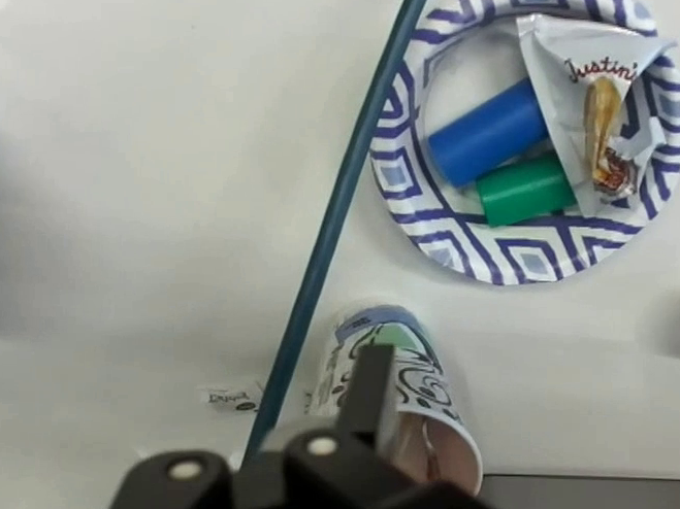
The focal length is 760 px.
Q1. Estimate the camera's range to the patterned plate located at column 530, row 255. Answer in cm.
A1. That's 37.9cm.

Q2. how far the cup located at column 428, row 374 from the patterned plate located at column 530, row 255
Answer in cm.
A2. approx 8.2cm

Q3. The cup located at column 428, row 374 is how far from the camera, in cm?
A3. Somewhere near 35.8cm.

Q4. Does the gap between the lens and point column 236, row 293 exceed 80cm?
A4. no

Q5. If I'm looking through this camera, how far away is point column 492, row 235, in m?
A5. I'd estimate 0.384m.

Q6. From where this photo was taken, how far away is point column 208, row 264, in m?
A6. Looks like 0.413m.

